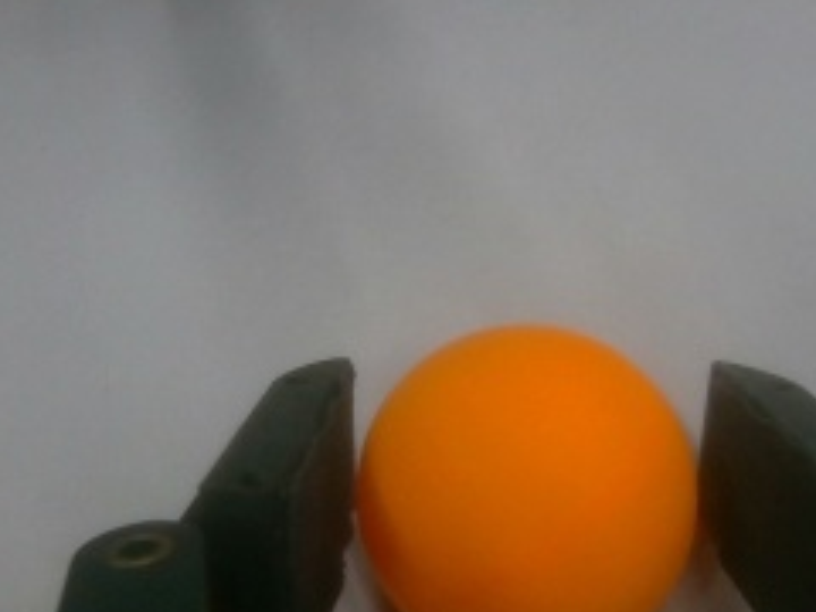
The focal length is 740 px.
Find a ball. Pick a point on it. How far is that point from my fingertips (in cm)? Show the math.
Where the fingertips would meet: pixel (519, 406), depth ~ 11.2 cm
Ball: pixel (525, 494), depth ~ 7.7 cm
Ahead = object depth - fingertip depth = 7.7 - 11.2 = -3.5 cm
Right of the fingertips ~ -0.2 cm
Down from the fingertips ~ 0.7 cm
Total distance = sqrt(ahead**2 + right**2 + down**2) = sqrt((-3.5)**2 + (-0.2)**2 + 0.7**2) = 3.6 cm
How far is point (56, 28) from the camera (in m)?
0.18
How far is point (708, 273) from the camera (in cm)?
13.0
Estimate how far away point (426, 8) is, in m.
0.17
